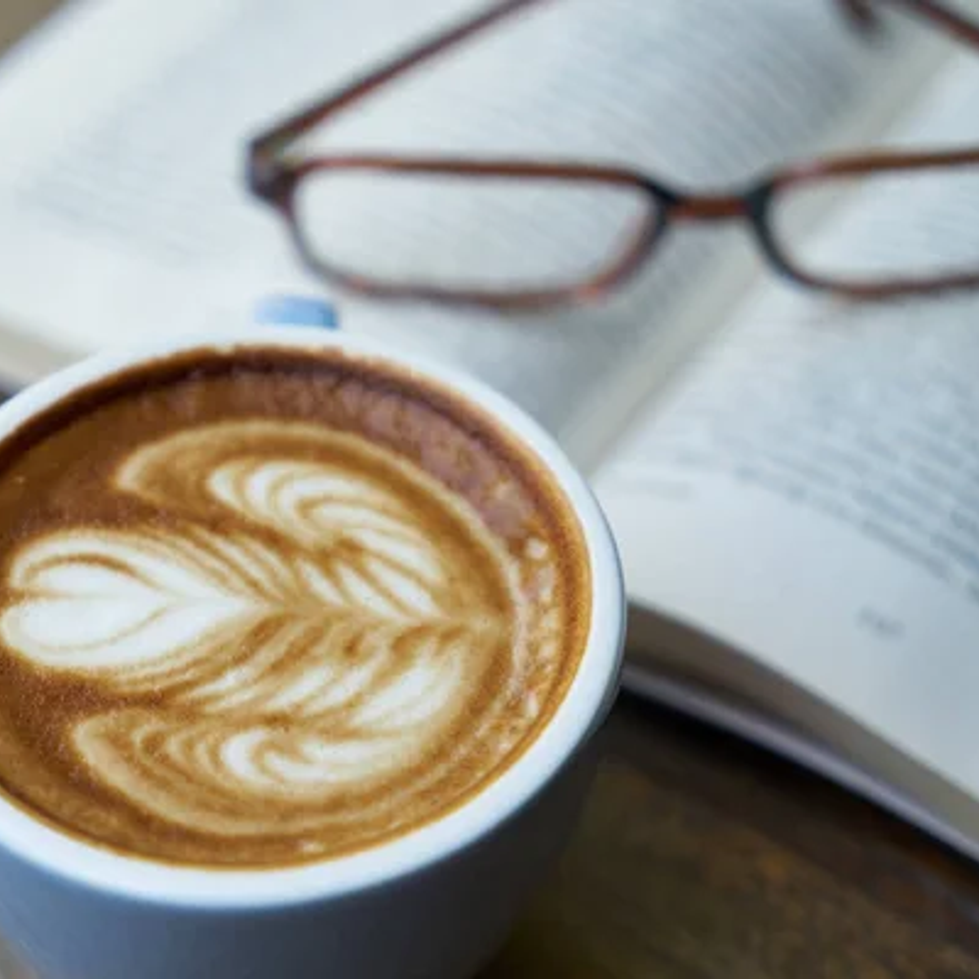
1. What distance separates the cappuccino from the camera?
Around 26.8 centimetres
2. Is pixel column 407, row 764 farther from the camera than the nose bridge of glasses, or is it the other way around?
The nose bridge of glasses
3. Please compare the glasses lens seen at column 471, row 228 and the cup rim and say which is nearer to the camera.
The cup rim
4. How far away from the viewer does pixel column 414, row 752 sit?
Around 25.5 centimetres
